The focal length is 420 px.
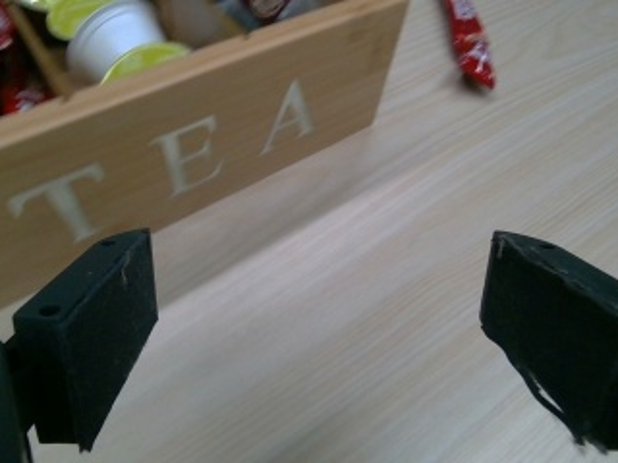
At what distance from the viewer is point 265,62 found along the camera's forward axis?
0.16m

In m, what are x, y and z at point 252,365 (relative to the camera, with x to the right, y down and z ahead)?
(-0.023, 0.053, 0.165)

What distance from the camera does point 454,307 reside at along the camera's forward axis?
0.622 feet

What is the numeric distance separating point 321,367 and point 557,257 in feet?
0.35

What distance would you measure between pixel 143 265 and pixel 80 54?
0.506 ft

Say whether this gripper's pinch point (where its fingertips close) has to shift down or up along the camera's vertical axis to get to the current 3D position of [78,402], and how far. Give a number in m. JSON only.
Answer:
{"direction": "down", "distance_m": 0.020}

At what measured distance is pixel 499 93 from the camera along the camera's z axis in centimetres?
28.1

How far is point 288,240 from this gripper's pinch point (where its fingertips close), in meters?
0.09

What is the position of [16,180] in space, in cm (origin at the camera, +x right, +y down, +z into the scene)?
(-9.4, -1.6, 12.7)

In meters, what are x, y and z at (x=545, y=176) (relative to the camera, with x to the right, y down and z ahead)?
(0.132, -0.031, 0.243)

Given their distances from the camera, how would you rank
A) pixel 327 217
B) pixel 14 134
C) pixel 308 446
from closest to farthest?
pixel 14 134 < pixel 308 446 < pixel 327 217

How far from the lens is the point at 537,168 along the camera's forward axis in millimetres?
245

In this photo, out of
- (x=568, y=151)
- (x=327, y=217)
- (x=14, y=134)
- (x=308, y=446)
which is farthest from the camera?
(x=568, y=151)

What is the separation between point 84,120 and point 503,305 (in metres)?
0.13

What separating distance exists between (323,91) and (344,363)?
0.12 metres

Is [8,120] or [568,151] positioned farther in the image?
[568,151]

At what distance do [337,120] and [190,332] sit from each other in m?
0.13

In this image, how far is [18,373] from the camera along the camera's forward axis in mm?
61

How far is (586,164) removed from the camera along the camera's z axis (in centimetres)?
25.2

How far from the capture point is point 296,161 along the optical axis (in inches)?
8.88

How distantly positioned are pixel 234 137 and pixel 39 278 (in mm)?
100

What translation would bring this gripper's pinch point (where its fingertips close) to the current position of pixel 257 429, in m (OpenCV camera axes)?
(-0.021, 0.065, 0.038)

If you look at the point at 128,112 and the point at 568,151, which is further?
the point at 568,151

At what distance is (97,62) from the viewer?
0.626 feet

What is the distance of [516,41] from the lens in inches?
12.57

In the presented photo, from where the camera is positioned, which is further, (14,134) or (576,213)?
(576,213)

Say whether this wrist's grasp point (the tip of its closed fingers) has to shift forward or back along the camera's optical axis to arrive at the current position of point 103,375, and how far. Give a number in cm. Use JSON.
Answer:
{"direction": "back", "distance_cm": 4.2}
